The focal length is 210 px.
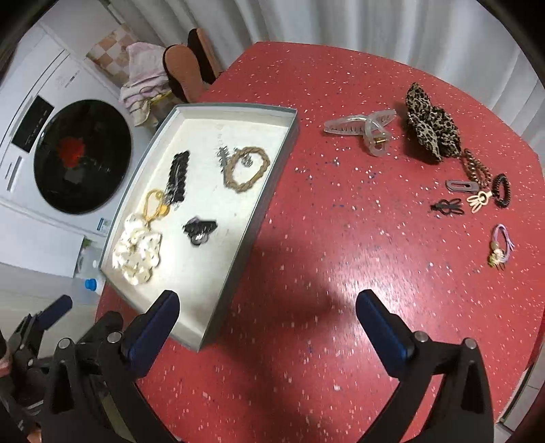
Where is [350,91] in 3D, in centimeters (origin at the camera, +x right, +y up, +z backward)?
(12.7, 21.5, -24.8)

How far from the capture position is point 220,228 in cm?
23.5

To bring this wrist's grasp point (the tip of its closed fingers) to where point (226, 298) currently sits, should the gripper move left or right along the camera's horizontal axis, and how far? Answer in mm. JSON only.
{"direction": "left", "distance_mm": 41}

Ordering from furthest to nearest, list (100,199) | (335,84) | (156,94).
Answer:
(100,199) > (156,94) > (335,84)

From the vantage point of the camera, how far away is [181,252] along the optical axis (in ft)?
0.789

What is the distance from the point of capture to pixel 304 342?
188mm

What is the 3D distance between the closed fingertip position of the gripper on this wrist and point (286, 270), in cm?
8.4

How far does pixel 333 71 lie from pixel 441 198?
26.7cm

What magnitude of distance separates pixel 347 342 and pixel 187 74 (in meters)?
0.722

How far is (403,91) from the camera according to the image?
227 millimetres

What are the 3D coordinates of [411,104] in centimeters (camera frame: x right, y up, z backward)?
(19.1, 17.1, -18.9)

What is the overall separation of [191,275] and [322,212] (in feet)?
0.535

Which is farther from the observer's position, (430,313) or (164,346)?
(164,346)

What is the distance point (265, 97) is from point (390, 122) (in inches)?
7.53

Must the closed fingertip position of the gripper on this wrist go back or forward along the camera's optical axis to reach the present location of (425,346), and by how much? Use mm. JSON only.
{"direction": "back", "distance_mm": 72}

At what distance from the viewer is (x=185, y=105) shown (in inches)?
10.55

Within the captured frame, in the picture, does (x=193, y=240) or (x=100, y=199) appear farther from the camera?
(x=100, y=199)

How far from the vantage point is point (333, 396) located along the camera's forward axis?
0.164m

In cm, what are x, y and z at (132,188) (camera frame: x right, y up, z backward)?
(-20.2, 6.6, -26.4)

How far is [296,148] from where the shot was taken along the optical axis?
9.54 inches

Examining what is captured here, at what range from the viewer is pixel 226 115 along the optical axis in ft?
0.876

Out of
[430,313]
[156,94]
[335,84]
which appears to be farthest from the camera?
[156,94]

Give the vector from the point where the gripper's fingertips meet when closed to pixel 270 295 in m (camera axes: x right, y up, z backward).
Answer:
(0.003, -0.028, -0.079)

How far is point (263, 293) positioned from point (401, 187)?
19.5cm

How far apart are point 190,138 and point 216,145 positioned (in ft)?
0.184

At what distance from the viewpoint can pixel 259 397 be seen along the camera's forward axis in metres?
0.181

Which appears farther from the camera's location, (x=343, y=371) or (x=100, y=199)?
(x=100, y=199)
